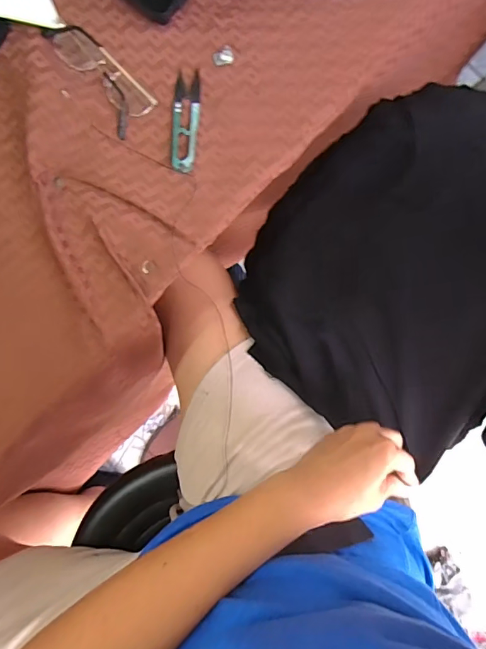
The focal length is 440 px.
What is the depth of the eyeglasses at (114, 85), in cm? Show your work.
Edges: (48, 30), (137, 118)
Physical size ≈ 12.0 cm
Size in pixels = √((137 - 48)² + (118 - 30)²) = 125 px
Distance = focal length × physical size / size in pixels = 440 × 12.0 / 125 = 42.2 cm
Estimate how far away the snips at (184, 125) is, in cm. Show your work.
Edges: (194, 71), (190, 171)
Physical size ≈ 9.6 cm
Size in pixels = √((194 - 190)² + (171 - 71)²) = 100 px
Distance = focal length × physical size / size in pixels = 440 × 9.6 / 100 = 42.2 cm
